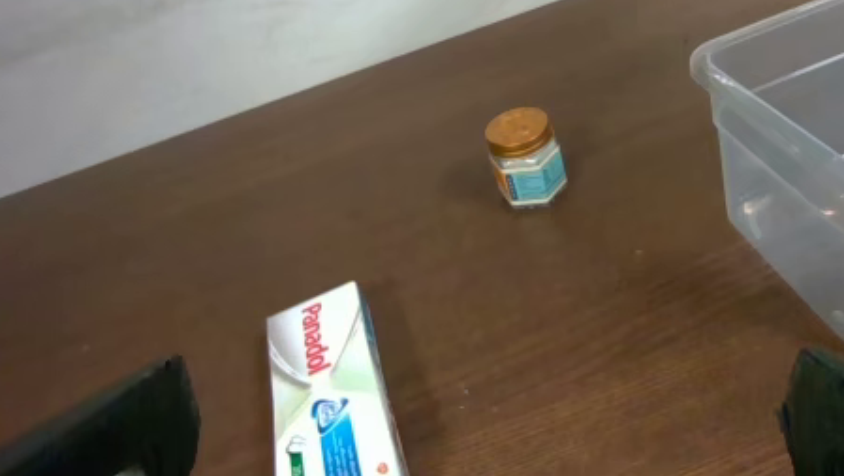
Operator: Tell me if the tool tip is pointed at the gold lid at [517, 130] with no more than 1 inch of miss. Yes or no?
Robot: no
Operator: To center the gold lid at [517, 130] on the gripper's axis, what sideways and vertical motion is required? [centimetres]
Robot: right: 1.3 centimetres; down: 6.9 centimetres
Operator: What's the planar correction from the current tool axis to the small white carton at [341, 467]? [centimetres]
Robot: left: 6.1 centimetres; down: 14.1 centimetres
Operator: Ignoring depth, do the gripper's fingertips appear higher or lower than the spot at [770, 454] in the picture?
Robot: higher
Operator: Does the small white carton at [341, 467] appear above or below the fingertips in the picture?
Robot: below
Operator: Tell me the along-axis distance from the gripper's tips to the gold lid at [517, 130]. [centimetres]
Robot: 27.0 centimetres
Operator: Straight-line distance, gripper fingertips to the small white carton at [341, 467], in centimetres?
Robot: 18.0 centimetres
